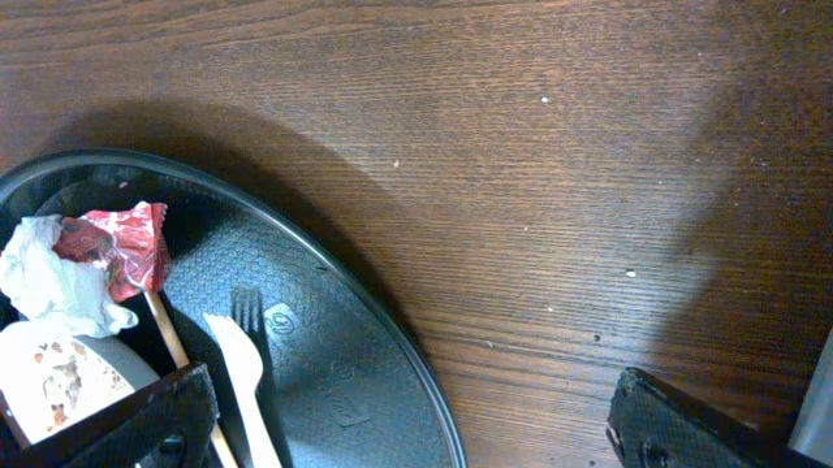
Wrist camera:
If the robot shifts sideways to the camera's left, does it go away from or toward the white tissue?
toward
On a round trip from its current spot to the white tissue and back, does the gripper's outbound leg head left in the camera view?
yes
